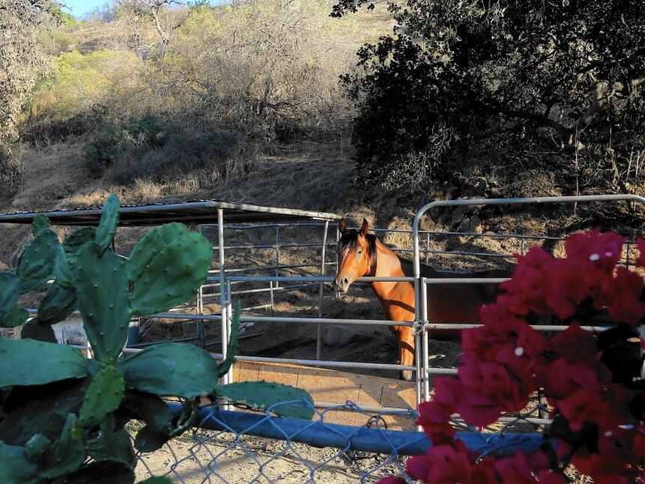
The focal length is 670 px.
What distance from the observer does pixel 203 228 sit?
1284 cm

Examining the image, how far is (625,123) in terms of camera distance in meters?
10.1

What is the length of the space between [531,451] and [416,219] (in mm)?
4195

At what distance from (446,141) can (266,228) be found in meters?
4.66

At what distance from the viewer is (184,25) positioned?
29266 mm

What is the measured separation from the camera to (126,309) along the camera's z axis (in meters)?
1.33

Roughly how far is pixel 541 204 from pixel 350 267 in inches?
270

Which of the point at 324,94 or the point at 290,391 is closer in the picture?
the point at 290,391

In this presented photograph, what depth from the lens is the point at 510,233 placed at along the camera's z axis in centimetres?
1158

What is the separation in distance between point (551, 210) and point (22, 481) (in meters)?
11.7

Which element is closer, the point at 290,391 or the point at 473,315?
the point at 290,391

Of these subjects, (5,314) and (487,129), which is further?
(487,129)

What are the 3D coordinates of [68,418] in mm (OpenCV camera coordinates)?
(-381, 266, 1042)

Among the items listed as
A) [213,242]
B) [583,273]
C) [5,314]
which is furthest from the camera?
[213,242]

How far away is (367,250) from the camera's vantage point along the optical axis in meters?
6.52

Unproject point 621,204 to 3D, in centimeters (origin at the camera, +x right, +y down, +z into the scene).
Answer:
(507, -64, 1111)

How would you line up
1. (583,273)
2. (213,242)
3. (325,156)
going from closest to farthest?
(583,273), (213,242), (325,156)

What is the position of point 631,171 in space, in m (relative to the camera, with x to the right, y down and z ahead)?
(5.01, -1.15, 10.60)

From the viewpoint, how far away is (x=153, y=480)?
1.23 m

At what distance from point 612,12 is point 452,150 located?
11.1 feet

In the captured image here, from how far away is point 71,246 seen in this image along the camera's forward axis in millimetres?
1921

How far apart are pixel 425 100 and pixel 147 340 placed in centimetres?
596

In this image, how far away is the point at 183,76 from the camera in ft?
69.0
